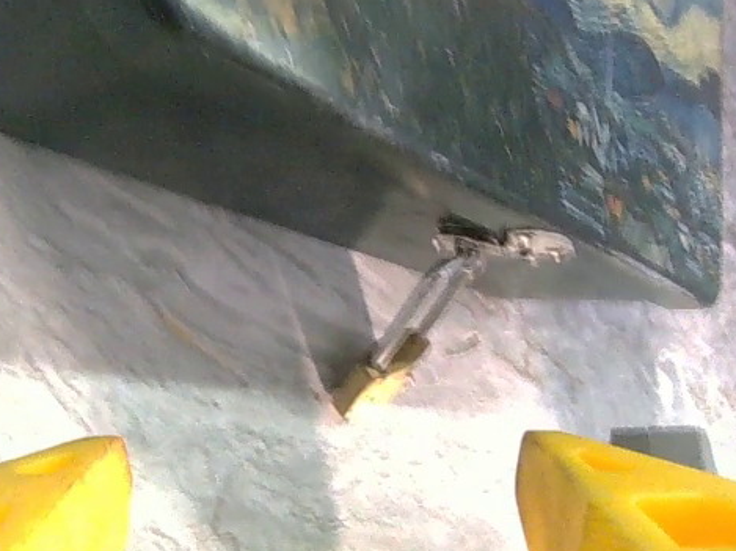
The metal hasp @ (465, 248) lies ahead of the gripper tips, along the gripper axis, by 8.2 centimeters.
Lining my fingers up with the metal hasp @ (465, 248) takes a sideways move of 4.0 centimeters right.
